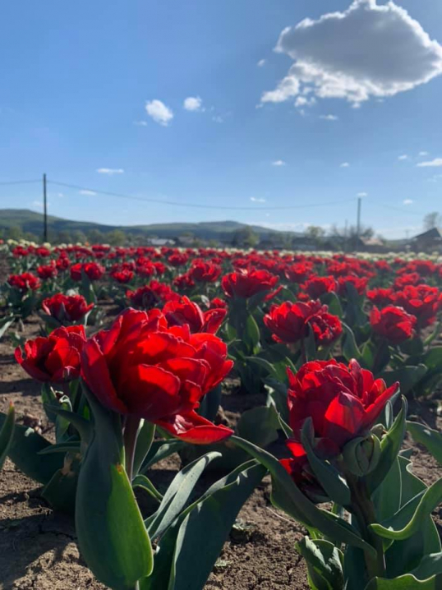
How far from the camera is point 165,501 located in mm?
1353

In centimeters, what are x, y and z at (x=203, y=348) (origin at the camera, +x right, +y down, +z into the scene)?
(-4, 12, 104)

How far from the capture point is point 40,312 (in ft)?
13.6

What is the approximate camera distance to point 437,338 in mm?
7555

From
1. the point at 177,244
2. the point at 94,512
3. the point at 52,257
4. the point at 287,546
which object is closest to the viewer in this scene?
the point at 94,512

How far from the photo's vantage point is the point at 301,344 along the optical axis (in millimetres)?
2930

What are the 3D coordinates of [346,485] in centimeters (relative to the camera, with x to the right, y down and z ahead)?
(31, 47, 114)

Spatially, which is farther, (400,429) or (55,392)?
(55,392)

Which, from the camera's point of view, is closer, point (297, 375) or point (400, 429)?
point (400, 429)

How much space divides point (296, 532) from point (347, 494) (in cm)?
140

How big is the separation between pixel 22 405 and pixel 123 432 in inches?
117

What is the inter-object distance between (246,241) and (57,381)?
2479 inches

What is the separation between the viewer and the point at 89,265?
21.2ft

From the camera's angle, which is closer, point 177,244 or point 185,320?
point 185,320

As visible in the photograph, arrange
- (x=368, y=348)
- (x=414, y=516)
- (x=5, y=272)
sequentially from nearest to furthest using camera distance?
(x=414, y=516) < (x=368, y=348) < (x=5, y=272)

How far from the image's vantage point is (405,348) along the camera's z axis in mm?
4574

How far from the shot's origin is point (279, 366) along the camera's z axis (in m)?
3.37

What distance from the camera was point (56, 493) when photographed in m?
2.13

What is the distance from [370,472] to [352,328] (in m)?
4.48

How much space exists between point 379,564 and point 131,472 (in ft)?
2.35

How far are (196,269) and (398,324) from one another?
2854mm

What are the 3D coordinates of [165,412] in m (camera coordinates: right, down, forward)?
(-0.11, 0.24, 0.94)

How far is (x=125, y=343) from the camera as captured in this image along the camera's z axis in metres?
0.95
